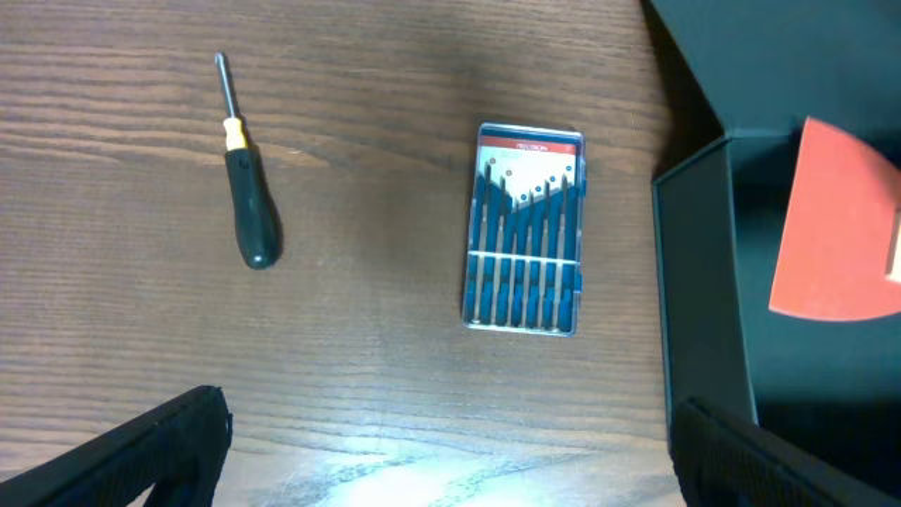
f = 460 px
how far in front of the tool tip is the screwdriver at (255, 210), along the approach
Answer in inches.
I'd say 7.5 inches.

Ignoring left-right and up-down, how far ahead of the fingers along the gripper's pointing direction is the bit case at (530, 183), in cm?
Looks like 22.0 centimetres.

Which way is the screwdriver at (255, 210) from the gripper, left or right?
Hmm, left.

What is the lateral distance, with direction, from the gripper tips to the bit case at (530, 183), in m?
Roughly 0.050 metres right for the bit case at (530, 183).

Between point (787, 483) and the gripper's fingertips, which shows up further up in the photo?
In the photo, the gripper's fingertips appear further up.

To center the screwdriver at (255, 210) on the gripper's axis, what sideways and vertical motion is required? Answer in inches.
In the tool frame, pointing the fingers straight at the screwdriver at (255, 210) calls for a shift of 4.7 inches left and 1.0 inches down.

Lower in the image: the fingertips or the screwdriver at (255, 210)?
The fingertips are lower in the image.

